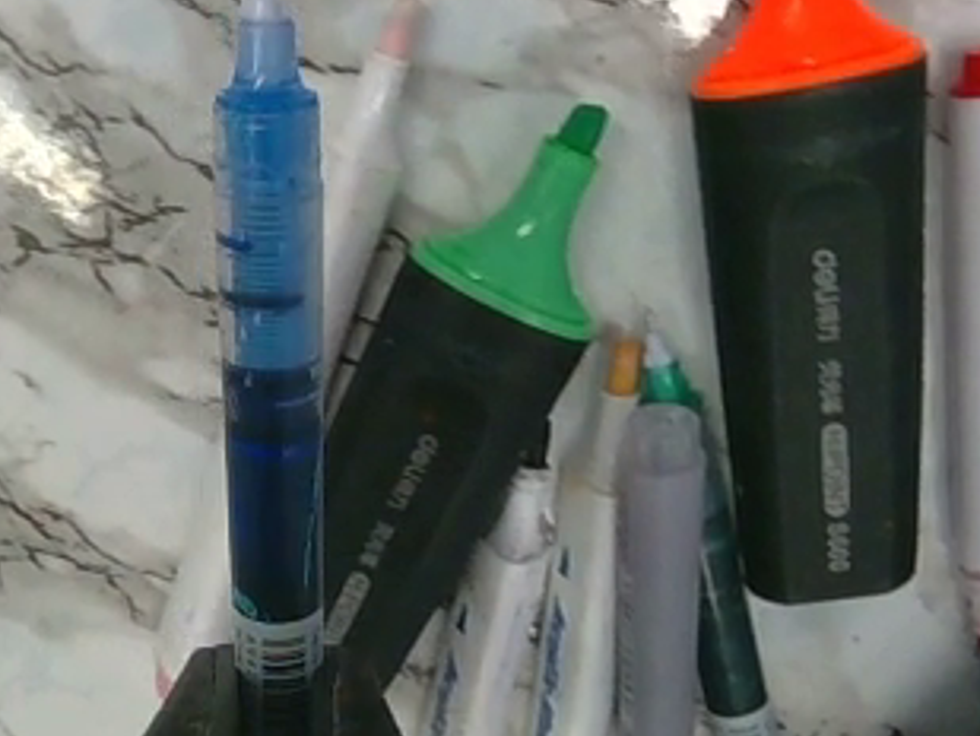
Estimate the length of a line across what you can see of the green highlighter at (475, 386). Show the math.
Physical span ≈ 2.6 cm
Opposite edges: (374, 332), (542, 422)
Apparent span = √((542 - 374)² + (422 - 332)²) = 191 px
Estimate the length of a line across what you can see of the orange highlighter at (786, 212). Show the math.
Physical span ≈ 2.6 cm
Opposite edges: (705, 212), (921, 212)
Apparent span = 921 - 705 = 216 px
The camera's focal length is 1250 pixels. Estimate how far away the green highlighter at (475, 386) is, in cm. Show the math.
Depth = focal length · physical span / apparent span = 1250 · 2.6 / 191 = 17.0 cm
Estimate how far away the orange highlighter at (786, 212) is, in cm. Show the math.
Depth = focal length · physical span / apparent span = 1250 · 2.6 / 216 = 15.0 cm
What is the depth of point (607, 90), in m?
0.163
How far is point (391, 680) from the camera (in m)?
0.195
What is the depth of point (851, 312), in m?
0.157
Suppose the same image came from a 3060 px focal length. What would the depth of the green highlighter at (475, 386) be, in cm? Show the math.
Depth = focal length · physical span / apparent span = 3060 · 2.6 / 191 = 41.7 cm
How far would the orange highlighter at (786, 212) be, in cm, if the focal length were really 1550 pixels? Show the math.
Depth = focal length · physical span / apparent span = 1550 · 2.6 / 216 = 18.7 cm
